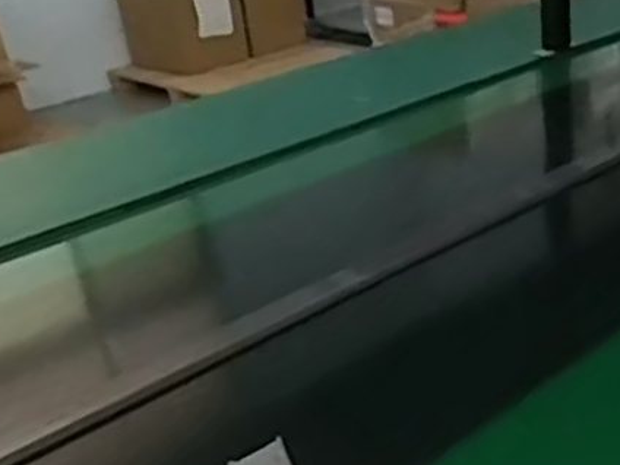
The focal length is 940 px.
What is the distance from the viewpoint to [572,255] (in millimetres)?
1741

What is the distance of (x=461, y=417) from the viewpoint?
6.480ft

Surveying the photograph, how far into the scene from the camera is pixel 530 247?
1775 mm

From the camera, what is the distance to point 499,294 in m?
1.86

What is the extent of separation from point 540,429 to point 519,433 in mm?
35

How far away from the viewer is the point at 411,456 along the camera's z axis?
2.00m

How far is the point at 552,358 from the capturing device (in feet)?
6.05

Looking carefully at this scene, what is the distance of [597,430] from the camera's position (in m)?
1.39

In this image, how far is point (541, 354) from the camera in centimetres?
184.4

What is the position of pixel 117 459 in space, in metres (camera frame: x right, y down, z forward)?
(-0.320, 0.388, 1.640)

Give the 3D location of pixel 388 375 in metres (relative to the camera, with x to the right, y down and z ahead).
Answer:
(0.166, 0.304, 1.982)

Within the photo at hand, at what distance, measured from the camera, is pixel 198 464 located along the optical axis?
171.2 centimetres

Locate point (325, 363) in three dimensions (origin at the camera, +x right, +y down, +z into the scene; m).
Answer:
(0.033, 0.274, 1.967)
